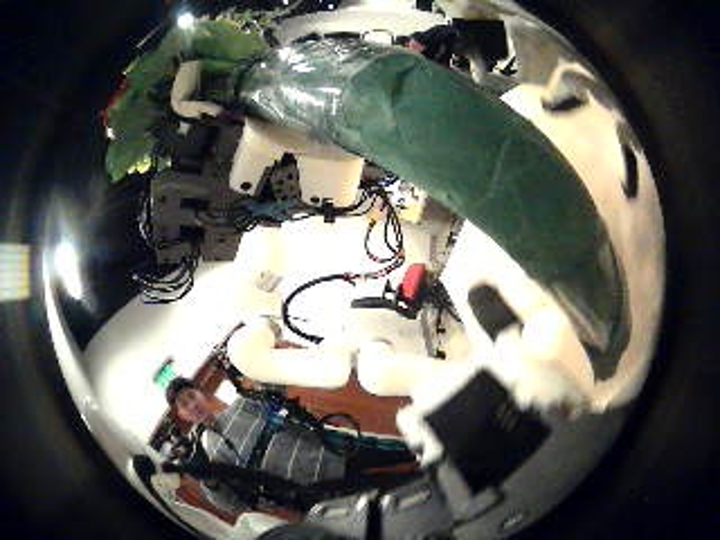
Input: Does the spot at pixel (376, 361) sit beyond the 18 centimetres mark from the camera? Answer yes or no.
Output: Yes.
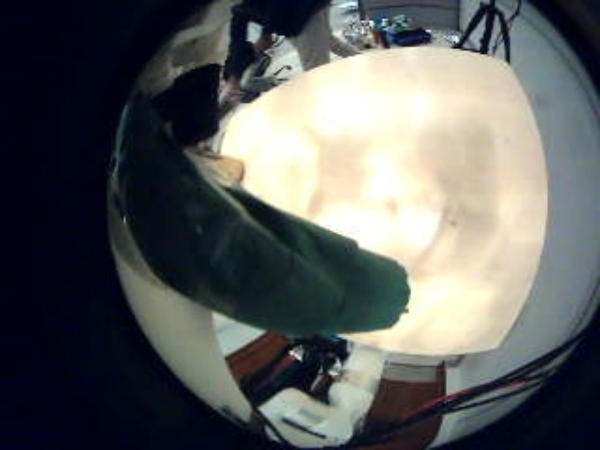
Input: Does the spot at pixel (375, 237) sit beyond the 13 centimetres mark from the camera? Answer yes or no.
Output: Yes.
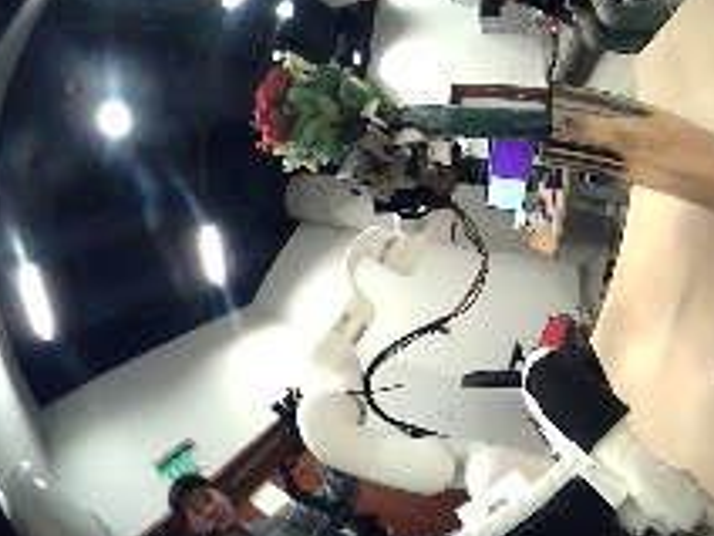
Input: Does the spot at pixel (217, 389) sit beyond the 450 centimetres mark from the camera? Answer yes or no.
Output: No.
